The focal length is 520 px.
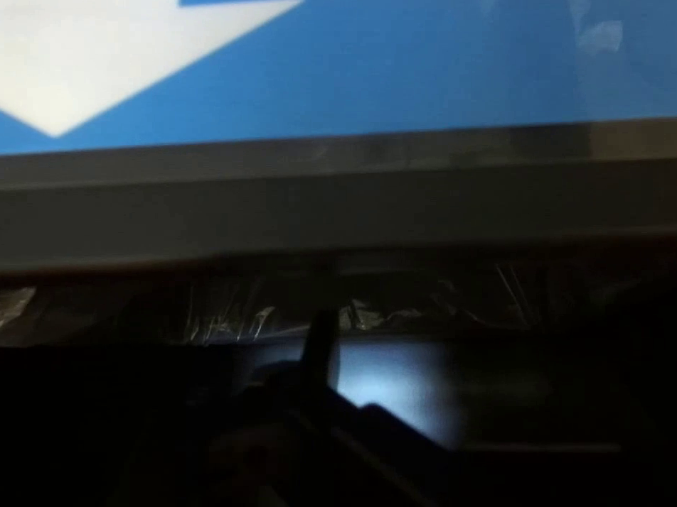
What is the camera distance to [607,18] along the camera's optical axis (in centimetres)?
9.8

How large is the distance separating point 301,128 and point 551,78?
4.9cm

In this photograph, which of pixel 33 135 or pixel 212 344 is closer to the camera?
pixel 33 135

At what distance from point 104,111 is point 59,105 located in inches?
0.39

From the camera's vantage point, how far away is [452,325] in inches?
18.41

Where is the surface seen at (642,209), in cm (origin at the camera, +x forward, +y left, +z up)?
(9.0, -5.5, 0.8)

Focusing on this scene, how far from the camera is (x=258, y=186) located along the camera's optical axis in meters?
0.10

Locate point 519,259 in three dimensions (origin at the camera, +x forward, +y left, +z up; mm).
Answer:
(99, -35, -1)

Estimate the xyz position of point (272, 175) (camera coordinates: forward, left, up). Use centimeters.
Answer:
(10.2, 1.3, 1.5)

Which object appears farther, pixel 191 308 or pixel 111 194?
pixel 191 308

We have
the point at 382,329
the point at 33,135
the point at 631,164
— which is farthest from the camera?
the point at 382,329

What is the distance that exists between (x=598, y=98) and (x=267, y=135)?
63 millimetres

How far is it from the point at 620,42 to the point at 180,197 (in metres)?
0.09

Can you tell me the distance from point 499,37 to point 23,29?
0.330 feet

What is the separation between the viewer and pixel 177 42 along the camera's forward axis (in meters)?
0.11

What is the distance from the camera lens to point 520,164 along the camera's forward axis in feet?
0.31

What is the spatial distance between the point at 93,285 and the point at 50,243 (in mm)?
14

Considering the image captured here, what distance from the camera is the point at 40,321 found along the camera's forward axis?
0.33 metres

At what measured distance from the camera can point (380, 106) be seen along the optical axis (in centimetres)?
10.1

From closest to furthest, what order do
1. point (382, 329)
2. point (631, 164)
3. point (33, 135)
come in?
point (631, 164) → point (33, 135) → point (382, 329)

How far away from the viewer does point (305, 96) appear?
0.10 m

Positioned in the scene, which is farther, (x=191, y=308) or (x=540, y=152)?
(x=191, y=308)

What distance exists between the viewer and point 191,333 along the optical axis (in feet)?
1.64
